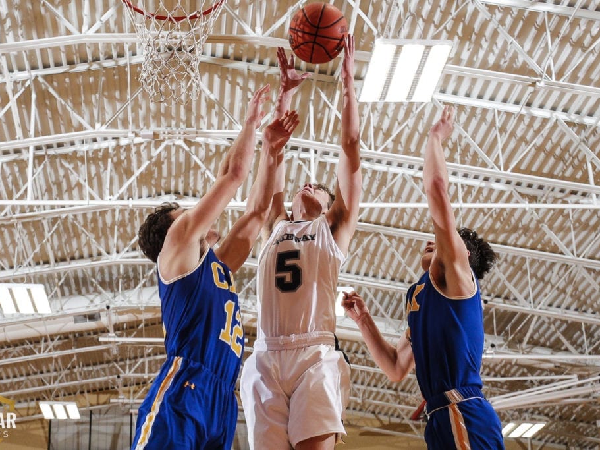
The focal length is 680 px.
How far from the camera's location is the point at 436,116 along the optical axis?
12.5m

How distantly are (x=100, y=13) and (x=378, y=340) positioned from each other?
8.54 m

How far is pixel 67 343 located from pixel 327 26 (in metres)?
19.0

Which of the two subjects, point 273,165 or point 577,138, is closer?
point 273,165

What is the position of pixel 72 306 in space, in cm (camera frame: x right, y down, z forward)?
(-612, 218, 1826)

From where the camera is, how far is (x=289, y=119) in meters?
4.11

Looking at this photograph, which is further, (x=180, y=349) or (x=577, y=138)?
(x=577, y=138)

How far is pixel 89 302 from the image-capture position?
18.4 m

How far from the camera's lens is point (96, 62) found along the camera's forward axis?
1222 cm

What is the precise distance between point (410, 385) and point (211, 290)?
69.5ft

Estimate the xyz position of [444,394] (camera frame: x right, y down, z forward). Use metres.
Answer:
(0.79, 0.93, 3.73)

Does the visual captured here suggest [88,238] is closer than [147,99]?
No

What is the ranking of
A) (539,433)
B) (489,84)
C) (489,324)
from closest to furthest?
1. (489,84)
2. (489,324)
3. (539,433)

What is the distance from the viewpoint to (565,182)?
1194 centimetres

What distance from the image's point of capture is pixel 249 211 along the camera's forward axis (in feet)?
14.2

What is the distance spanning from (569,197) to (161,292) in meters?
12.1

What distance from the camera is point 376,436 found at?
26.9 meters

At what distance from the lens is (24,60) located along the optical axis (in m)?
12.0

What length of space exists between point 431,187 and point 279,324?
1.18 meters

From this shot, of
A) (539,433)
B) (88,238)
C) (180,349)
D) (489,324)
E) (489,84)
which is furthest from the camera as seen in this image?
(539,433)

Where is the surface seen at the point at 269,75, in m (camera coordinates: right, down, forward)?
(-0.58, -2.79, 12.66)

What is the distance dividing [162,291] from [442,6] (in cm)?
834

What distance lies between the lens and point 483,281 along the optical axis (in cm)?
1745
